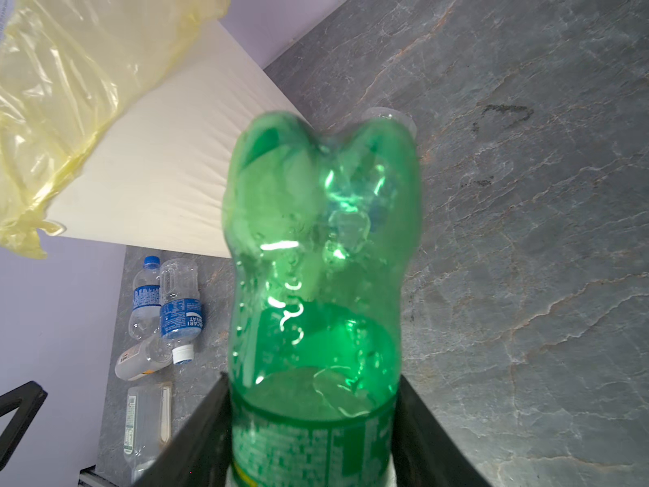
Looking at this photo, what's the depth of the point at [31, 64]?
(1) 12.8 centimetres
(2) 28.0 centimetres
1
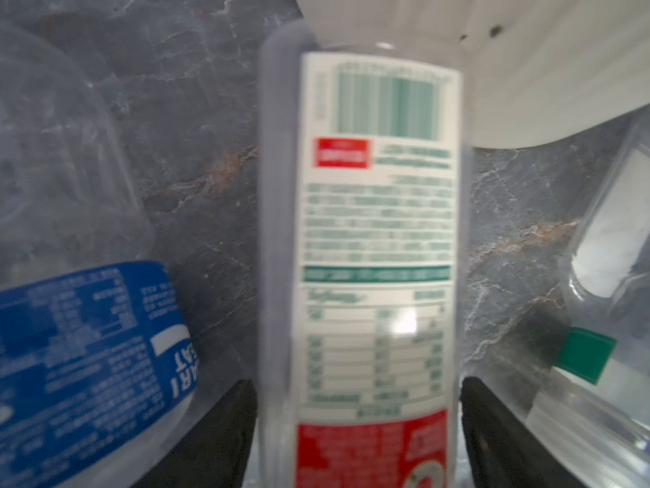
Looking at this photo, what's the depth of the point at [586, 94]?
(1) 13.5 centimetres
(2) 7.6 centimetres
2
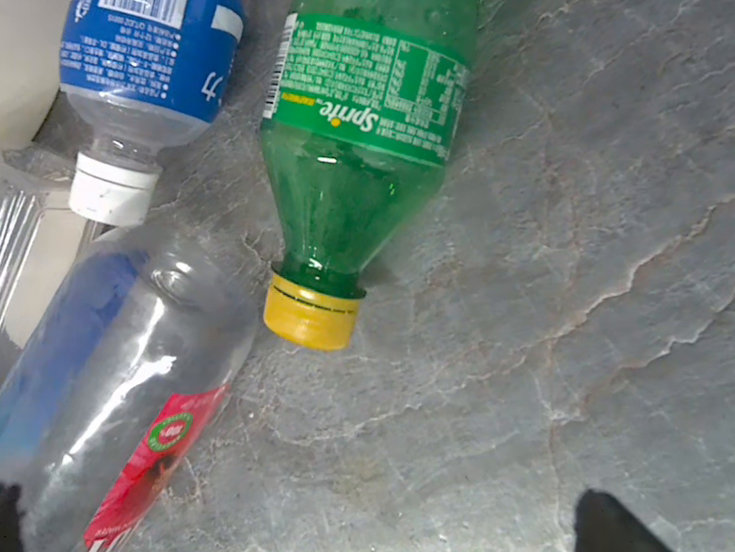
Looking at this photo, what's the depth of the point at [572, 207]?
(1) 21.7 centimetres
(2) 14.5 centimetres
1
